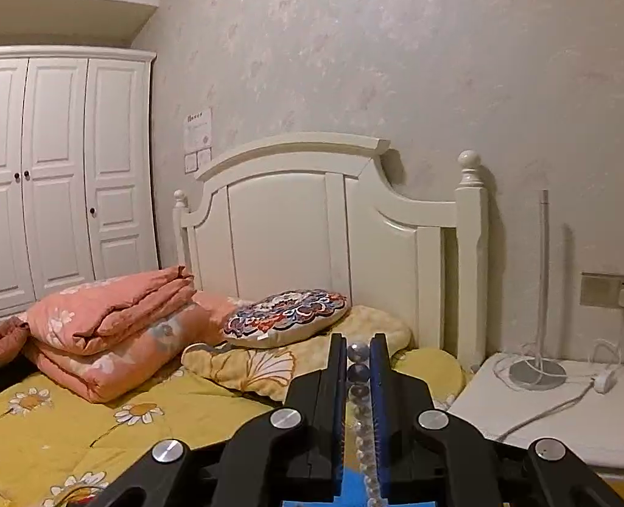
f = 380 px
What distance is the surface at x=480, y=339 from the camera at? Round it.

0.95 m

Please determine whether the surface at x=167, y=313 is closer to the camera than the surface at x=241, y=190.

yes

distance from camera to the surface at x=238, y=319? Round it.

1.10 m

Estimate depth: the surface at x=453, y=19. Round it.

0.89 m

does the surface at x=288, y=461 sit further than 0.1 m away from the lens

no

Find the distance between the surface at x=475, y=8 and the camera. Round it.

0.83 m

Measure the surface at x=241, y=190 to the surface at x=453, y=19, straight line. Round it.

1.04 m

